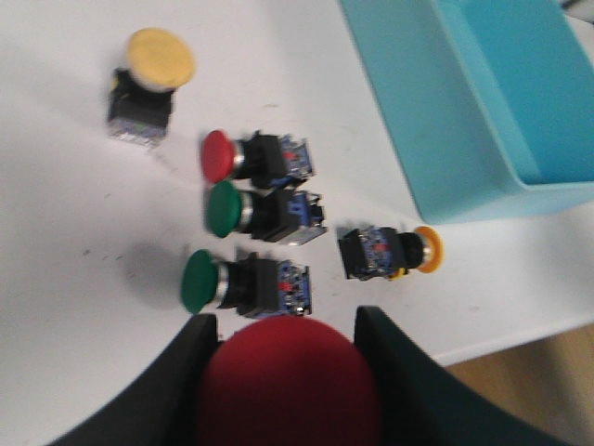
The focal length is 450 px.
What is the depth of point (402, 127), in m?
0.410
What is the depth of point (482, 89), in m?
0.526
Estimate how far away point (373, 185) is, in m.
0.399
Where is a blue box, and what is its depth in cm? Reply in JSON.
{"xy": [484, 83], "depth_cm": 53.3}
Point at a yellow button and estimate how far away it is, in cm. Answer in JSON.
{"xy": [160, 58], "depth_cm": 24.3}
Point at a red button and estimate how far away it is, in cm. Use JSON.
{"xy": [217, 155], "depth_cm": 29.3}
